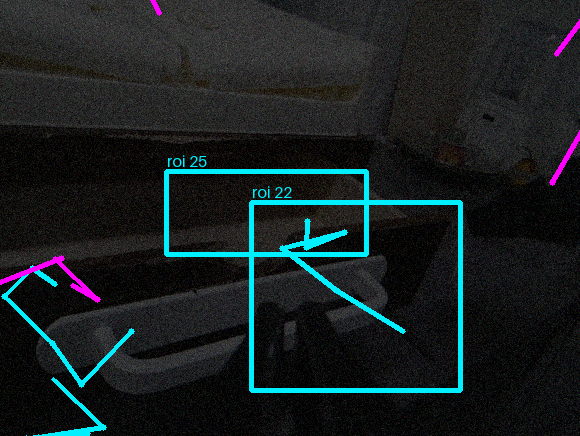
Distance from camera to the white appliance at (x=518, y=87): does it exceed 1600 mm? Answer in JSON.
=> {"value": false}
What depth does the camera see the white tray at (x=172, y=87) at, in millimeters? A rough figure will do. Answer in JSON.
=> {"value_mm": 290}
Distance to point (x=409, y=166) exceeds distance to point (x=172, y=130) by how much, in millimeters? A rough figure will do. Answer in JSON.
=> {"value_mm": 751}
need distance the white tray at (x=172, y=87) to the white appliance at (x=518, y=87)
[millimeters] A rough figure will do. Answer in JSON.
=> {"value_mm": 1003}
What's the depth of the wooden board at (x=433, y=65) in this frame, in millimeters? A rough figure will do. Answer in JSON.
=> {"value_mm": 1097}
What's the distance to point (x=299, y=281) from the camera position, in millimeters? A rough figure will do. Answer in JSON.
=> {"value_mm": 271}
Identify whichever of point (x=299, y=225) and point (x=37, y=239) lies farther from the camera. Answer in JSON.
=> {"value": "point (x=299, y=225)"}
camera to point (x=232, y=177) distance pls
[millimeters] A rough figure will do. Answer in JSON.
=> {"value_mm": 465}
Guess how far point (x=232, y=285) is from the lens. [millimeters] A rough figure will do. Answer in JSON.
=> {"value_mm": 245}
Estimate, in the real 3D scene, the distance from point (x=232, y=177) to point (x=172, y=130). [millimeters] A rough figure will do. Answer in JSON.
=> {"value_mm": 166}
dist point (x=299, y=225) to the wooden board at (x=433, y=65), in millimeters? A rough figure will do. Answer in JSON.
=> {"value_mm": 823}
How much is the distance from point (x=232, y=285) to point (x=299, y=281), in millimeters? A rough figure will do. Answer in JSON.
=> {"value_mm": 42}
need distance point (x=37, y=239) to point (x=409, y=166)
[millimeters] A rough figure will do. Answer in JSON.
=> {"value_mm": 854}
